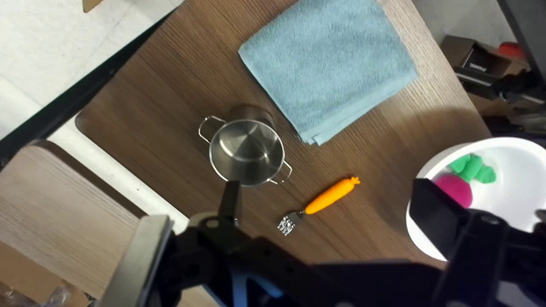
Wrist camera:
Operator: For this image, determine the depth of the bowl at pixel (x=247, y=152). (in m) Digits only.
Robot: 0.446
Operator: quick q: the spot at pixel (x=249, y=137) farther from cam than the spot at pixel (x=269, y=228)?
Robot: no
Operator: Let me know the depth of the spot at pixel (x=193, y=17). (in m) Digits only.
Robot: 0.379
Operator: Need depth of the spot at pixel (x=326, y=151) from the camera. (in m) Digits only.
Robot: 0.467
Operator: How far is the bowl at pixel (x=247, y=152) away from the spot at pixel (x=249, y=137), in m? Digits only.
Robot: 0.021
